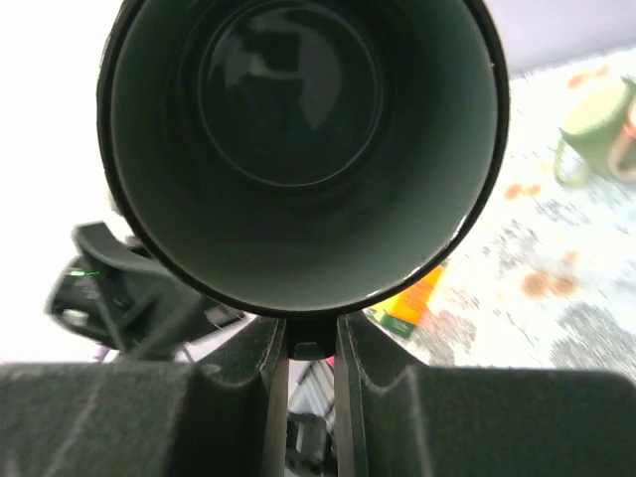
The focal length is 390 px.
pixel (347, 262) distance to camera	4.6 inches
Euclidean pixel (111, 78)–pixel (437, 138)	3.4 inches
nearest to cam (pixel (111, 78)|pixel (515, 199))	pixel (111, 78)
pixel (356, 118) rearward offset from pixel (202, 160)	0.8 inches
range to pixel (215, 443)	1.8 inches
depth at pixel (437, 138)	4.6 inches
